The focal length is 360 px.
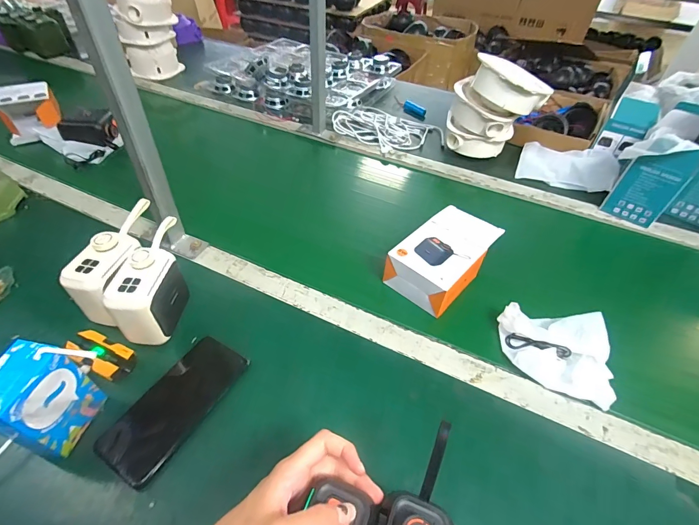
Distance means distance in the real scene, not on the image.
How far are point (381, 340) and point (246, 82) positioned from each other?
872 mm

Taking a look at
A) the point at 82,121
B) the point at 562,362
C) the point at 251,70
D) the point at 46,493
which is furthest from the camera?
the point at 251,70

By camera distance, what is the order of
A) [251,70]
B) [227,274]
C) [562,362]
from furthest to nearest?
[251,70] → [227,274] → [562,362]

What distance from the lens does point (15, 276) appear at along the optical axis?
512mm

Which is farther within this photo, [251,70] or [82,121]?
[251,70]

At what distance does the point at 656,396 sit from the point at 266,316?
802mm

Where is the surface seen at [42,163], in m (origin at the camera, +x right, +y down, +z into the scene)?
(-0.654, -0.211, 0.764)

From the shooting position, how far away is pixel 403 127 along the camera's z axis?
884 mm

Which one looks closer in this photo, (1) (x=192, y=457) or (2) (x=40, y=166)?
(1) (x=192, y=457)

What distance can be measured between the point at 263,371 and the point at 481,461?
257 mm

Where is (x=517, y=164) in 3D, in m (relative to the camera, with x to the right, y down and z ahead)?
(0.355, -0.206, 0.755)

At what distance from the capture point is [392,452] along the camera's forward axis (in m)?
0.368

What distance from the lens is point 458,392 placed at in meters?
0.425

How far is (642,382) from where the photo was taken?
2.487 feet

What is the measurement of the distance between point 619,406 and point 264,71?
3.809ft

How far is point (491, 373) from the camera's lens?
44.3 cm

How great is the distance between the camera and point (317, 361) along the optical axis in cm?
44.5

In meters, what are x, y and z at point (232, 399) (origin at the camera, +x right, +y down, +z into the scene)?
(-0.131, 0.154, 0.400)

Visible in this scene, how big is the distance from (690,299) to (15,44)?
1901mm

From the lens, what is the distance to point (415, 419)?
15.65 inches

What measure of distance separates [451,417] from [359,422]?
105 mm

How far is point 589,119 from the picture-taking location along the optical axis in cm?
83.7

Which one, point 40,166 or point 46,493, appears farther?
point 40,166
